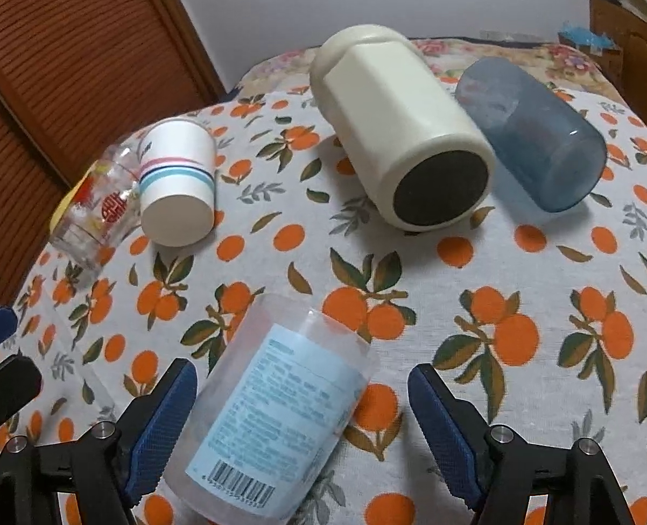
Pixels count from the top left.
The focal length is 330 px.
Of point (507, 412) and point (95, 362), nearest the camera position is point (507, 412).
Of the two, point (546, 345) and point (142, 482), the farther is point (546, 345).
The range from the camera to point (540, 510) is 8.7 cm.
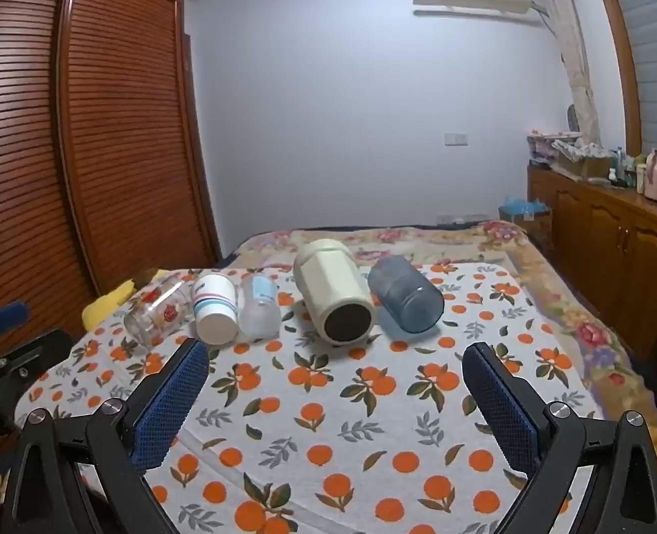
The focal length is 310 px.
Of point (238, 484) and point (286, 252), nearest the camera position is point (238, 484).
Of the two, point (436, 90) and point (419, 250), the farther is point (436, 90).
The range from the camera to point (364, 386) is 29.2 cm.
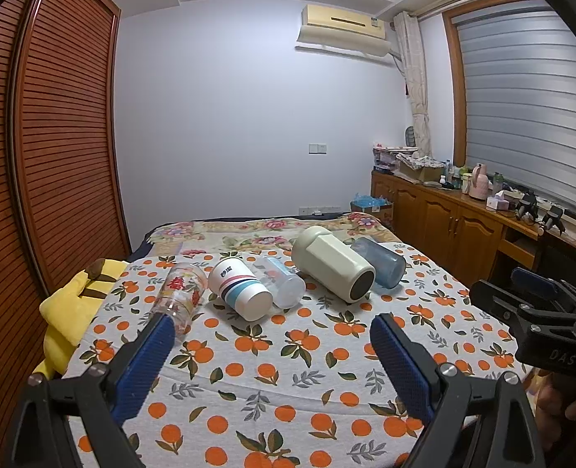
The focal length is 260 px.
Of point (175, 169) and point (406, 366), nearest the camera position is point (406, 366).
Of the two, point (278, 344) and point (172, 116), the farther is point (172, 116).
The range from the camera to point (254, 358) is 27.8 cm.
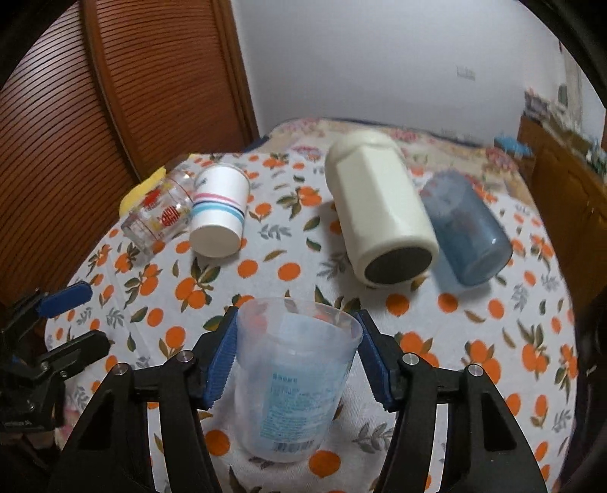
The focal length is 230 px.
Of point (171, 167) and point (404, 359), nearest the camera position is point (404, 359).
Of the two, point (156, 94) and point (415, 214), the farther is point (156, 94).
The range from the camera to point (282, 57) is 152.8 cm.
